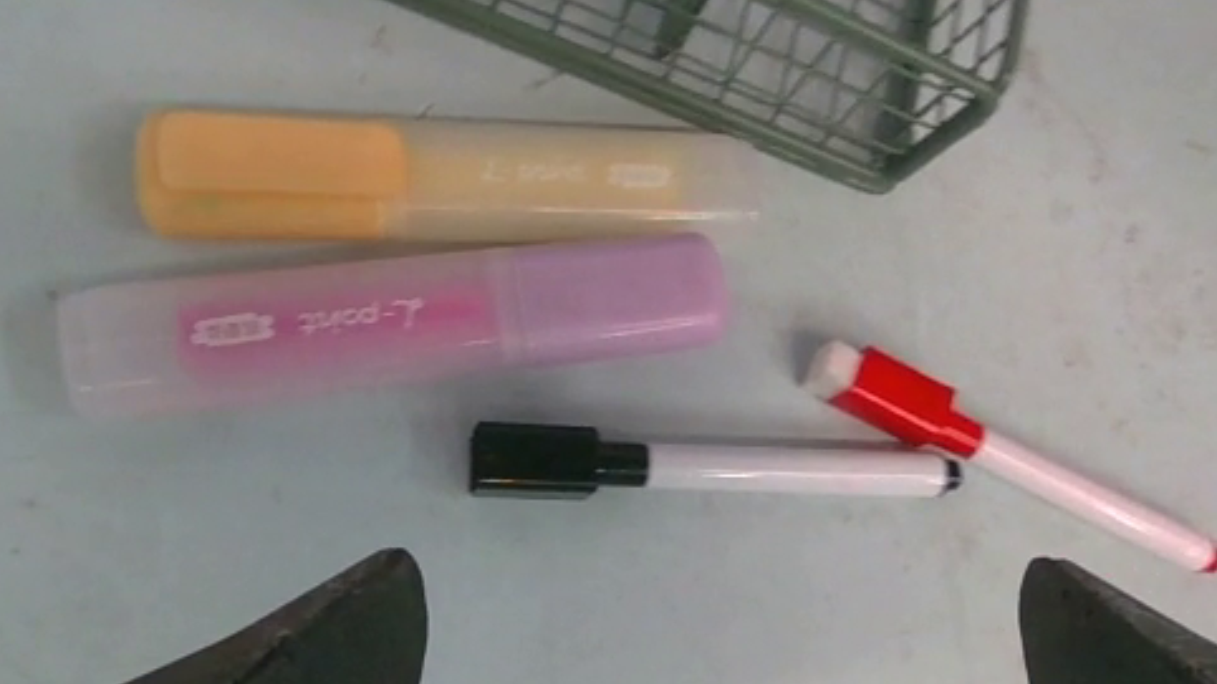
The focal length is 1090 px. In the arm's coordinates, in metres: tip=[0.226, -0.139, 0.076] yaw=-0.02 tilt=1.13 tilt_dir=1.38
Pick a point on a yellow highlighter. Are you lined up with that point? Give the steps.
Yellow highlighter: at (256, 175)
Where the gripper would land, going straight down: (600, 620)
Offset right in the image: about -0.069 m
Offset up in the image: about 0.075 m
Image right, in the arm's axes = (cos(yaw), sin(yaw)) = (cos(-0.02), sin(-0.02)) = (1.000, -0.020)
Image up, in the arm's axes = (-sin(yaw), cos(yaw)) = (0.020, 1.000)
Move = offset right * image right + offset up * image up = -0.069 * (1.000, -0.020) + 0.075 * (0.020, 1.000) = (-0.068, 0.076) m
New position = tip + move = (0.226, -0.139) + (-0.068, 0.076) = (0.158, -0.063) m
Distance to move = sqrt((-0.068)^2 + 0.076^2) = 0.102 m
Lined up (within 0.02 m)? 0.102 >= 0.02, so no
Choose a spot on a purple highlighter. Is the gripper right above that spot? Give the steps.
Purple highlighter: at (263, 336)
Where the gripper would land, going straight down: (600, 620)
Offset right in the image: about -0.065 m
Offset up in the image: about 0.046 m
Image right, in the arm's axes = (cos(yaw), sin(yaw)) = (cos(-0.02), sin(-0.02)) = (1.000, -0.020)
Image up, in the arm's axes = (-sin(yaw), cos(yaw)) = (0.020, 1.000)
Move = offset right * image right + offset up * image up = -0.065 * (1.000, -0.020) + 0.046 * (0.020, 1.000) = (-0.064, 0.047) m
New position = tip + move = (0.226, -0.139) + (-0.064, 0.047) = (0.162, -0.092) m
Distance to move = sqrt((-0.064)^2 + 0.047^2) = 0.079 m
Lined up (within 0.02 m)? 0.079 >= 0.02, so no
